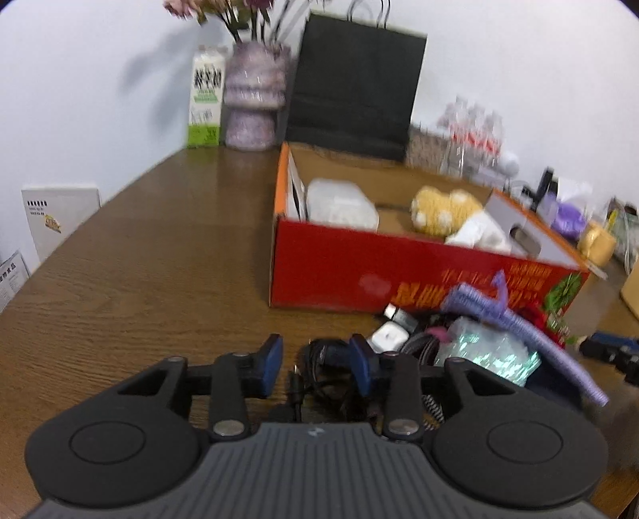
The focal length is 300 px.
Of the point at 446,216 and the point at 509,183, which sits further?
the point at 509,183

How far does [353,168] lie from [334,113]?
0.260 metres

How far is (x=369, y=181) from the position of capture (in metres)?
0.394

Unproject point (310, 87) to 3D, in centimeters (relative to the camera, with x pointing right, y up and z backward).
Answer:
(-1.4, 36.8, -53.1)

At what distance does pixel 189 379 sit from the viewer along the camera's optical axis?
88mm

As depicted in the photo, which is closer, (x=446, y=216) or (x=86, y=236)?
(x=86, y=236)

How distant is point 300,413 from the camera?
0.470ft

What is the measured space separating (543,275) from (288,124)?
0.541 meters

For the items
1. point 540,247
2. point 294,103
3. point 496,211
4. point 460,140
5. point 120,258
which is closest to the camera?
point 120,258

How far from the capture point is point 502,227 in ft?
1.241

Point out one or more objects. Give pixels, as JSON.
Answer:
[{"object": "tangled black cable", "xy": [323, 369]}]

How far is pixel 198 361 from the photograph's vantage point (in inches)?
6.53

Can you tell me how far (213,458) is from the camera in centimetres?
4.7

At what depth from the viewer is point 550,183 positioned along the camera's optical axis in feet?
2.387

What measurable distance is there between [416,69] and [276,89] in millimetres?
298

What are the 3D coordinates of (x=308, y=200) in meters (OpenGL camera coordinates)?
(-0.009, 0.071, -0.309)

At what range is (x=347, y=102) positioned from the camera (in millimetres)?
550

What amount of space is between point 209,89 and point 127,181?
39.5 cm
